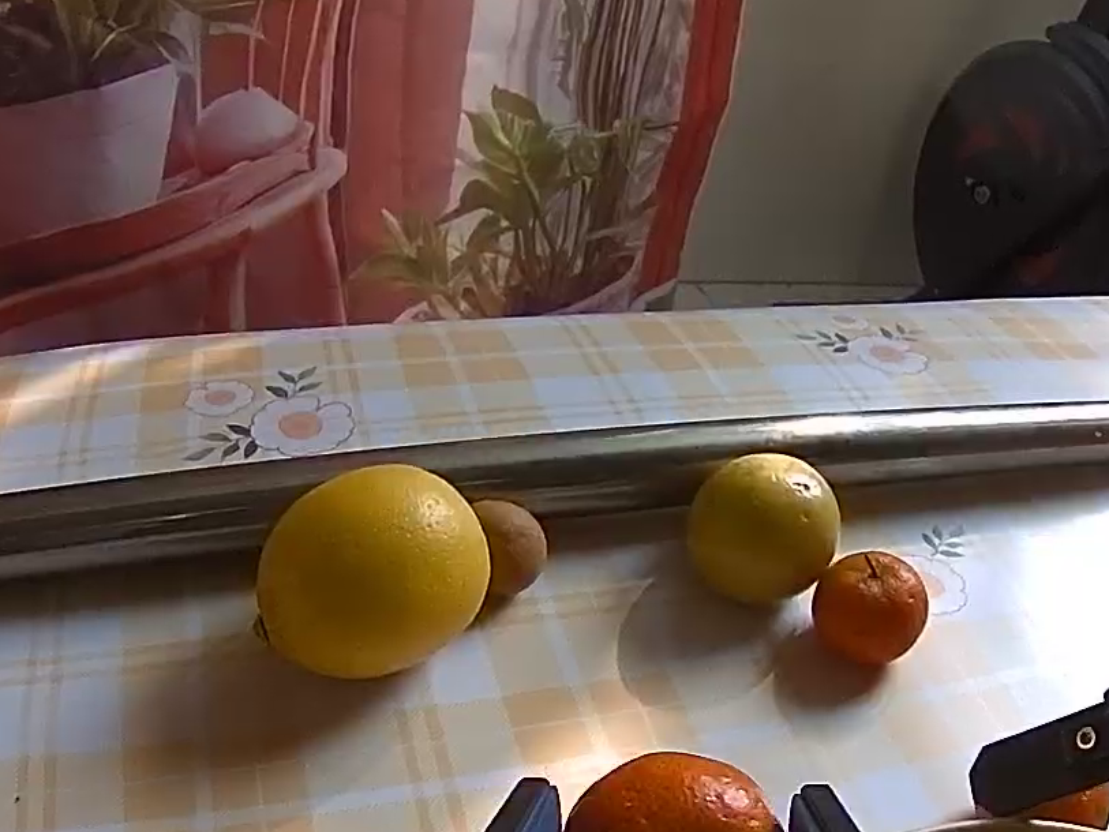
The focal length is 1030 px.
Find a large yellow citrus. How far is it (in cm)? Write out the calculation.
Position in the image: (373, 572)
Opposite edges: (261, 627), (476, 519)
Size in pixels = sqrt((476 - 261)**2 + (627 - 519)**2) = 241 px
True size ~ 6.2 cm
Distance = focal length * true size / size in pixels = 1030 * 6.2 / 241 = 26.5 cm
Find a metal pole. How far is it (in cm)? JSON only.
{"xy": [153, 517], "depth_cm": 27.1}
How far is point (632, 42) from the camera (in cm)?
82.6
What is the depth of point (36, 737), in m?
0.231
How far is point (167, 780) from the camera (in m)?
0.232
